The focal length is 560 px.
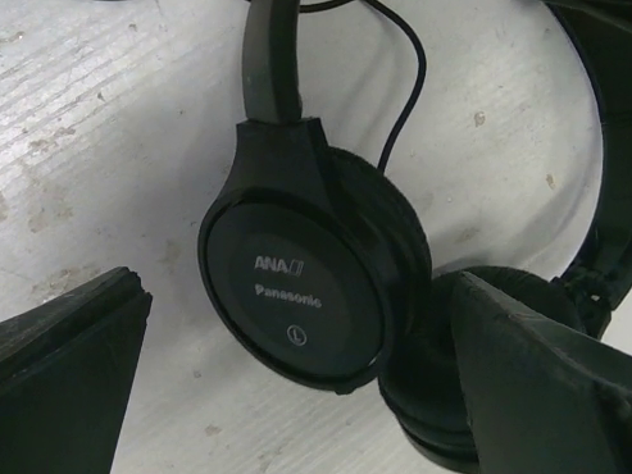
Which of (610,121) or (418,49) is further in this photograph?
(610,121)

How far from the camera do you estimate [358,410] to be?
222 mm

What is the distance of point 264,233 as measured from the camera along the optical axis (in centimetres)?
14.7

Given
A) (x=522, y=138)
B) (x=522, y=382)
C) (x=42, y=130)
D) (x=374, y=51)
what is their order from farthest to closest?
1. (x=522, y=138)
2. (x=374, y=51)
3. (x=42, y=130)
4. (x=522, y=382)

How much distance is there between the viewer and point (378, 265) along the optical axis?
0.458 ft

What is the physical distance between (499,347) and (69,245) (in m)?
0.135

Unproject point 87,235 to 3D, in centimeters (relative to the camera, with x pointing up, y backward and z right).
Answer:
(0.1, -17.8, -7.4)

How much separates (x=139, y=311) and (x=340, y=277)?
0.053 m

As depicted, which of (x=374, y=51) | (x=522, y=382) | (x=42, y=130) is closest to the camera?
(x=522, y=382)

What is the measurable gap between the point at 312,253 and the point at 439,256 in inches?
3.52

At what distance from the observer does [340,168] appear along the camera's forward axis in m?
0.146

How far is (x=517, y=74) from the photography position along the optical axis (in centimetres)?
21.2

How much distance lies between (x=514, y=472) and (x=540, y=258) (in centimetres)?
14.8

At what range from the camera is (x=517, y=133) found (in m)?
0.217

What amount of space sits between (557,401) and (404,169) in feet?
0.435

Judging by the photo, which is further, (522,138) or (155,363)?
(522,138)

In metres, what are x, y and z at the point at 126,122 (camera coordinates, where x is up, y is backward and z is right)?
(0.036, -0.174, -0.060)

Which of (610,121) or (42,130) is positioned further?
(610,121)

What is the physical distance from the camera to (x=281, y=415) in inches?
8.36

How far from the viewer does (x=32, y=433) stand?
0.093 meters

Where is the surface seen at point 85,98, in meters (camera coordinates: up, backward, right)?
(0.043, -0.169, -0.071)

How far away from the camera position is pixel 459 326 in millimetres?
140

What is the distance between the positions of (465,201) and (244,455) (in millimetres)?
129
